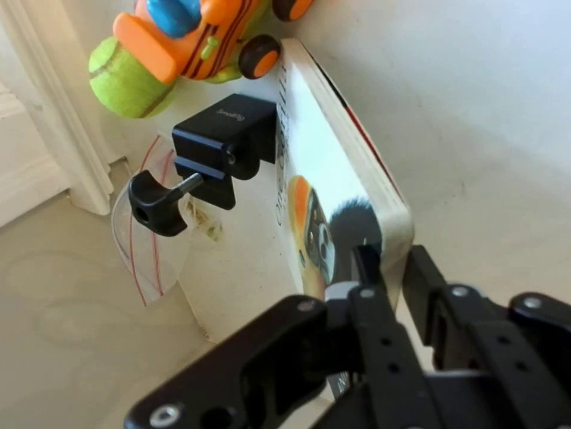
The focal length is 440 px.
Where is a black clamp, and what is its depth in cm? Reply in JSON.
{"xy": [224, 139], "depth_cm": 28.4}
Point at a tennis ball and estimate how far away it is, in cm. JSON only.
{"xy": [126, 83], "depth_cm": 33.3}
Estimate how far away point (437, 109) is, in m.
0.26
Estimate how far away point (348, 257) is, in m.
0.18
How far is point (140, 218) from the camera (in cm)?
29.2
